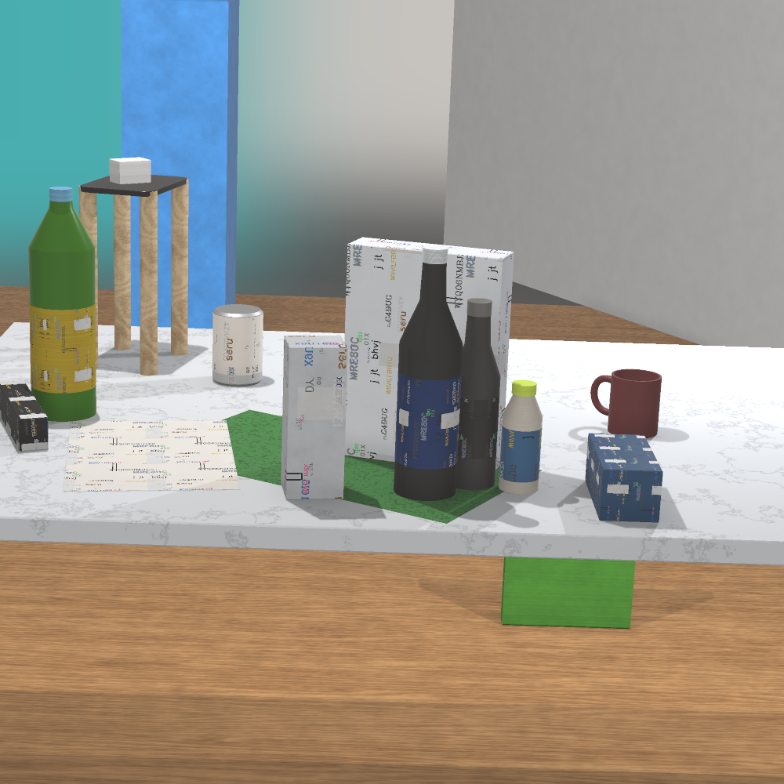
<question>Edge to edge, how wide is the bottle at column 429, row 390 (m)?</question>
<answer>0.07</answer>
<question>Compute the real length of the bottle at column 429, row 390. (Unit: m)</question>
<answer>0.31</answer>
